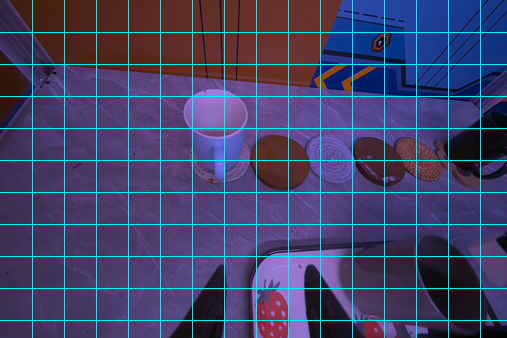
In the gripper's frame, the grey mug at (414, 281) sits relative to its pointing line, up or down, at 3.0 inches down.
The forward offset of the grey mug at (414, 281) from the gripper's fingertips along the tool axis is 1.9 inches.
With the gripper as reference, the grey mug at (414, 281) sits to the right.
